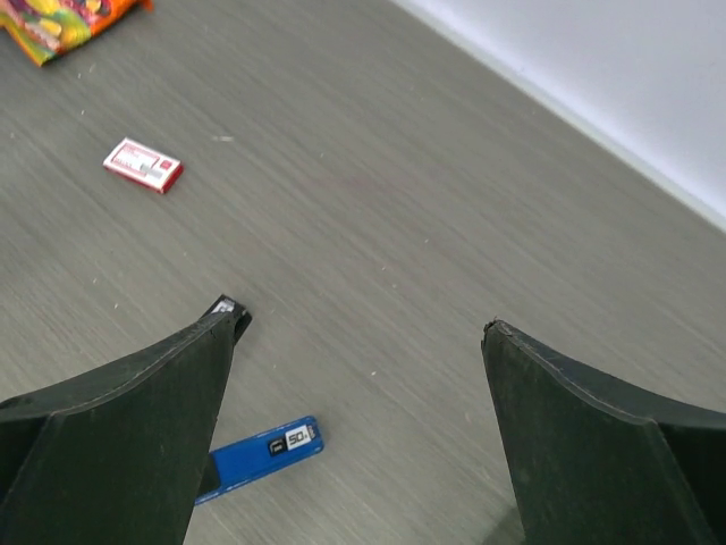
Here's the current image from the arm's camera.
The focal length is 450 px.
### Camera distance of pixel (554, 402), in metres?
Approximately 0.09 metres

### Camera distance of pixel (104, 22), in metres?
Approximately 0.53 metres

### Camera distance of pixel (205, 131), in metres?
Approximately 0.50 metres

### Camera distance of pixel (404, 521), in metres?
Approximately 0.37 metres

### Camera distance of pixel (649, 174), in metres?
Approximately 0.55 metres

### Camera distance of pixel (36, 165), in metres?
Approximately 0.46 metres

